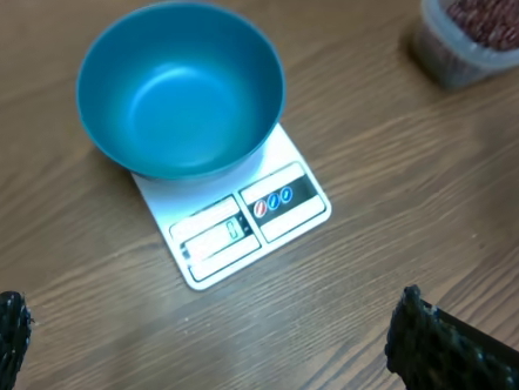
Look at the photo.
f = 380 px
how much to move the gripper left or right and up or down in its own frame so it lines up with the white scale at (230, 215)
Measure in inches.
0.6 inches right; 4.4 inches down
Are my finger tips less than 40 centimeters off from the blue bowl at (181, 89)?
yes
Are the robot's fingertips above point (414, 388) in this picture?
yes
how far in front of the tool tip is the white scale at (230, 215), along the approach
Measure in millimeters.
about 230 millimeters
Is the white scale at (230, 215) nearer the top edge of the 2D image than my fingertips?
yes
